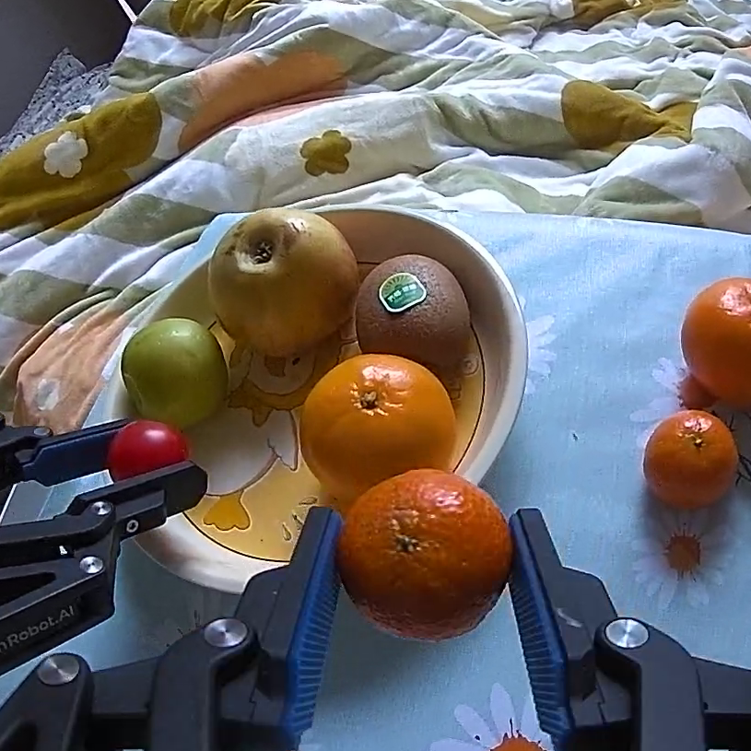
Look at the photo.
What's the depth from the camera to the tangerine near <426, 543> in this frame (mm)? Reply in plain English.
The tangerine near <426, 543> has a depth from the camera of 102 millimeters.
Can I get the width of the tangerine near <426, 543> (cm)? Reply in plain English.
The span of the tangerine near <426, 543> from edge to edge is 3.4 centimeters.
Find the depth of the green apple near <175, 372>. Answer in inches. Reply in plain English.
Seen from the camera, the green apple near <175, 372> lies at a depth of 9.2 inches.
